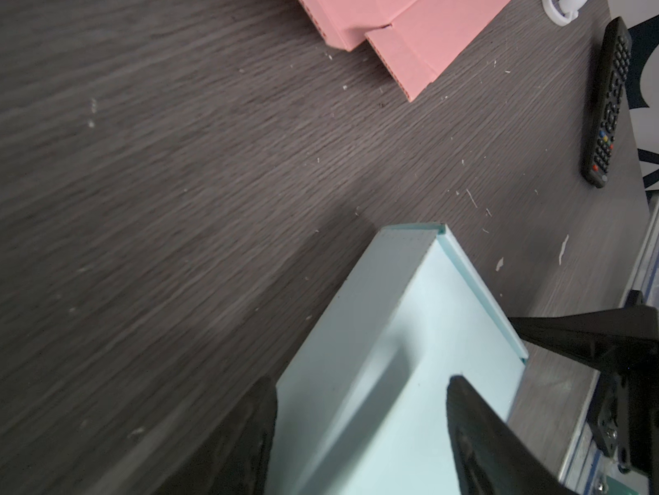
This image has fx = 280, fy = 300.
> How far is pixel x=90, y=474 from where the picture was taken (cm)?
Approximately 10.1 cm.
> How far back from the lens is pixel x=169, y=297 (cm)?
10.9 cm.
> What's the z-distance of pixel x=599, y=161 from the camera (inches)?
I'd say 10.4 in.
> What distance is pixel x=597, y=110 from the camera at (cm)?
Maybe 26.2 cm.
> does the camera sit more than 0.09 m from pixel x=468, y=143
Yes
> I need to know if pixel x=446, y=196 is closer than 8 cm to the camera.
No
